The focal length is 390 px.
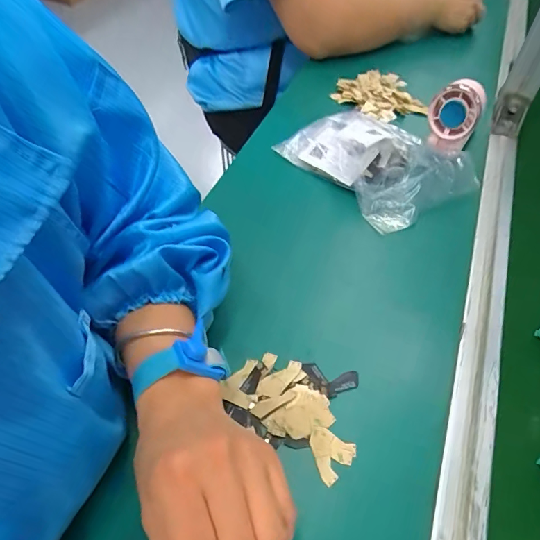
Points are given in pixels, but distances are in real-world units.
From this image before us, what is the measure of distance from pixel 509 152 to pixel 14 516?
0.638 m

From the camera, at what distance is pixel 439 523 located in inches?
9.62

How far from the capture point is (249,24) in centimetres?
73.0

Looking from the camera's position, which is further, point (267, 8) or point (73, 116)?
point (267, 8)

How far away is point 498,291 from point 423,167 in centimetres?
16.1

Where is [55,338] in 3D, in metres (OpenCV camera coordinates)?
(-0.107, 0.036, 0.208)

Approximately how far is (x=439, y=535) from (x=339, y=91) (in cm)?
56.8

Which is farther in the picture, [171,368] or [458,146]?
[458,146]

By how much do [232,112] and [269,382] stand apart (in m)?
0.707

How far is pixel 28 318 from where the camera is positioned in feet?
0.633

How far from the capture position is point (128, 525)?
253 mm

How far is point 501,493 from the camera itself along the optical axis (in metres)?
0.310

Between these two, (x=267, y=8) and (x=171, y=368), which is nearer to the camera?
(x=171, y=368)

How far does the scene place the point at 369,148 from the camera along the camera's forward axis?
43.8 centimetres

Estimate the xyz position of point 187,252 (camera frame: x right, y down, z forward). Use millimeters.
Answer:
(-60, -11, 305)

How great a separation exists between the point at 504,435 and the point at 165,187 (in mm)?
392

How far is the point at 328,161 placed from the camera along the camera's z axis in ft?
1.536

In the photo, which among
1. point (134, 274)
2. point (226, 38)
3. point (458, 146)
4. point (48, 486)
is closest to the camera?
point (48, 486)

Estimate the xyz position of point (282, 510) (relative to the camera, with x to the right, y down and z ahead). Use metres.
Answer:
(0.006, 0.123, 0.185)

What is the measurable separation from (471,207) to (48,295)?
1.440ft

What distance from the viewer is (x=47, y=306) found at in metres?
0.204

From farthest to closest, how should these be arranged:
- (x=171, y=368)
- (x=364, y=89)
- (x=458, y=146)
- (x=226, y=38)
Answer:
(x=226, y=38)
(x=364, y=89)
(x=458, y=146)
(x=171, y=368)

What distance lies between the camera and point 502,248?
0.410m
